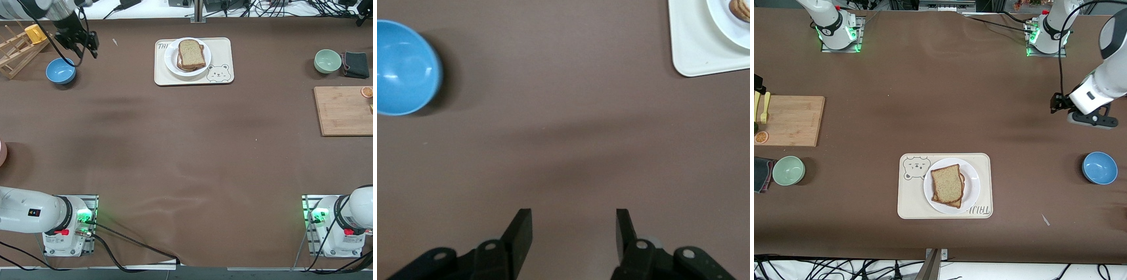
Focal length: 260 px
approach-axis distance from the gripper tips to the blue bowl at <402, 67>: 25.3 cm
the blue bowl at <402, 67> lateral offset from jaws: left by 28.9 cm
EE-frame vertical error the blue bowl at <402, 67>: up by 13.2 cm
